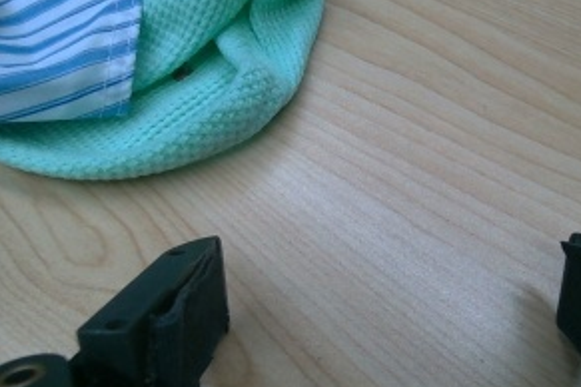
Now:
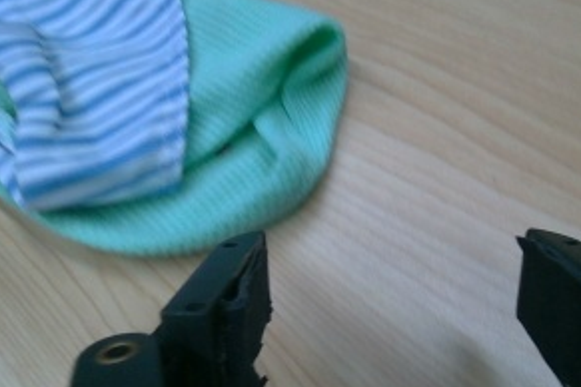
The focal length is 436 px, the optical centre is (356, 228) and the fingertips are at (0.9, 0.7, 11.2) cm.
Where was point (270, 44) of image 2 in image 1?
out of view
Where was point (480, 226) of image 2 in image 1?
[469, 155]
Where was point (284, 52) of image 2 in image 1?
out of view
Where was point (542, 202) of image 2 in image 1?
[537, 132]
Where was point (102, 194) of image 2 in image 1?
[35, 110]
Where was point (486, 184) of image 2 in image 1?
[475, 113]
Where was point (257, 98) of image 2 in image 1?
[221, 12]
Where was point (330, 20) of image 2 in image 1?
out of view
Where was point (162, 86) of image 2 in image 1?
out of view
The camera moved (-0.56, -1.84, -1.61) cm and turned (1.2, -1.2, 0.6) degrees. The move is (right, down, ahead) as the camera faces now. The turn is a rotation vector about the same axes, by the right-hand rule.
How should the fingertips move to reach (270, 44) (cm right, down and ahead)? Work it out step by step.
Match in image 1: out of view, so can't triangulate
Depth ≈ 15.5 cm
Right of the camera = (x - centre x) · depth / focal length = (270 - 356) · 15.5 / 436 = -3.1 cm
Down from the camera = (y - centre y) · depth / focal length = (44 - 228) · 15.5 / 436 = -6.5 cm
From the fingertips = (right, down, depth) - fingertips = (-3.1, -6.5, 15.5) - (0.9, 0.7, 11.2) = (-4.0, -7.2, 4.3) cm
Would the fingertips close on that exact spot? no
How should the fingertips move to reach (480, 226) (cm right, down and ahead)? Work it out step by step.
Match in image 1: (469, 155)
Lens distortion: small
With the camera's turn undone = (469, 155) rotated by (-1.2, 1.2, -0.6) degrees = (478, 163)
Shift in y = 163 - 226 = -63 px
Pixels from centre = 163 - 228 = -65 px
Depth = (focal length · move down - pixels from centre · move ahead) / shift = (436 · (-1.84) - (-65) · (-1.61)) / (-63) = (-802.24 - 104.65) / (-63) = -906.89 / (-63) = 14.4 cm
Right of the camera = (x - centre x) · depth / focal length = (480 - 356) · 14.4 / 436 = 4.1 cm
Down from the camera = (y - centre y) · depth / focal length = (226 - 228) · 14.4 / 436 = -0.1 cm
From the fingertips = (right, down, depth) - fingertips = (4.1, -0.1, 14.4) - (0.9, 0.7, 11.2) = (3.2, -0.8, 3.2) cm
Would the fingertips close on that exact spot? no
